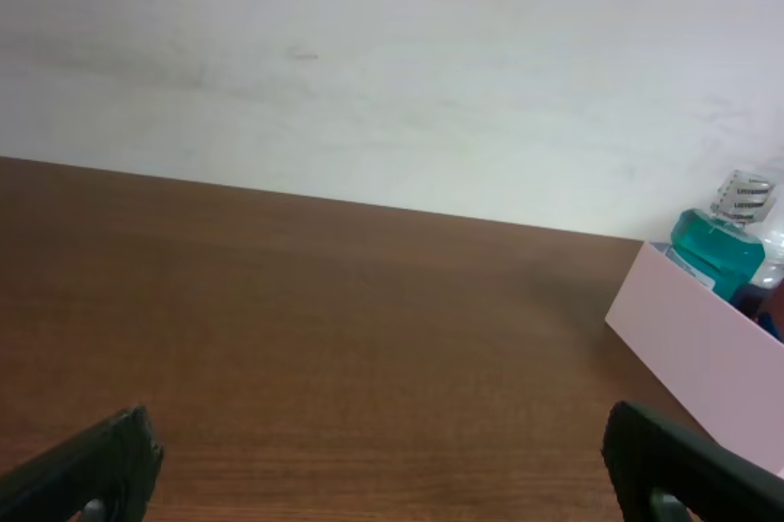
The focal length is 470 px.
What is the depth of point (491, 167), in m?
0.624
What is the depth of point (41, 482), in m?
0.065
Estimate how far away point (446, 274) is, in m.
0.502
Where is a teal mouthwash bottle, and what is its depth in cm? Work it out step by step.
Pixel: (719, 253)
Edges: (694, 276), (764, 180)
Apparent span = √((764 - 694)² + (276 - 180)²) = 119 px
True span ≈ 8.8 cm
Distance from the camera = focal length × true span / apparent span = 470 × 8.8 / 119 = 34.8 cm
